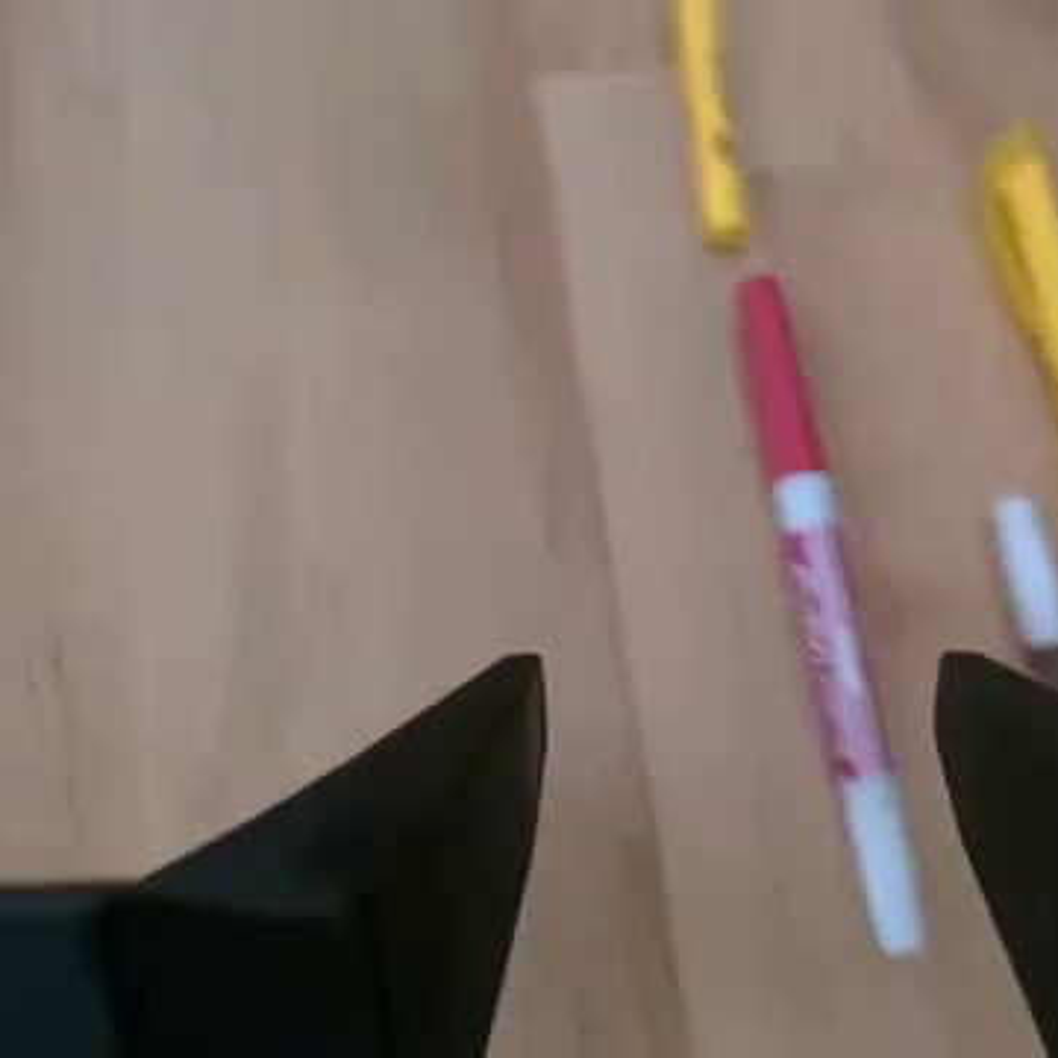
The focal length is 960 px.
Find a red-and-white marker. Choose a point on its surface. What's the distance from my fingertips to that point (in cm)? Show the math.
Where the fingertips would meet: at (751, 704), depth ≈ 11.0 cm
Red-and-white marker: at (818, 636), depth ≈ 18.5 cm
Ahead = object depth - fingertip depth = 18.5 - 11.0 = 7.5 cm
Right of the fingertips ≈ 2.0 cm
Down from the fingertips ≈ 0.0 cm
Straight-line distance = √(ahead² + right² + down²) = √(7.5² + 2.0² + 0.0²) = 7.8 cm
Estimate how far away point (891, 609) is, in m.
0.194
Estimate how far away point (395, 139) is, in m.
0.221
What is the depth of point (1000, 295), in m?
0.218
